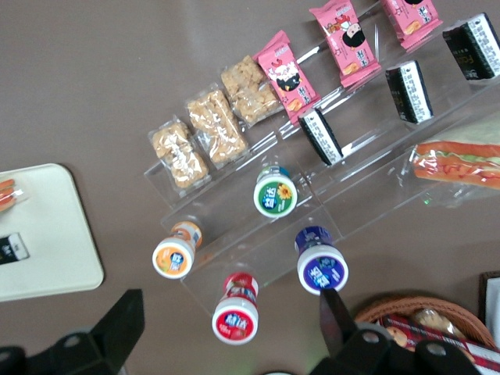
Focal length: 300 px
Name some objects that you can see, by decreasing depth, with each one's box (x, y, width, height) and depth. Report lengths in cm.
1. white tray: [0, 164, 104, 138], 59.4 cm
2. black white snack package: [0, 233, 29, 32], 58.3 cm
3. clear plastic tray: [145, 3, 355, 311], 54.4 cm
4. brown wicker basket: [355, 296, 140, 52], 54.3 cm
5. red snack box: [377, 314, 123, 60], 51.8 cm
6. pink snack packet: [253, 30, 67, 96], 43.5 cm
7. pink snack packet: [309, 0, 72, 88], 42.9 cm
8. pink snack packet: [380, 0, 62, 49], 41.3 cm
9. orange white plastic bottle: [152, 221, 50, 58], 40.7 cm
10. black white snack package: [299, 109, 44, 57], 38.5 cm
11. black white snack package: [386, 60, 48, 64], 36.7 cm
12. black white snack package: [443, 13, 57, 67], 35.0 cm
13. wrapped sandwich: [412, 113, 88, 76], 30.6 cm

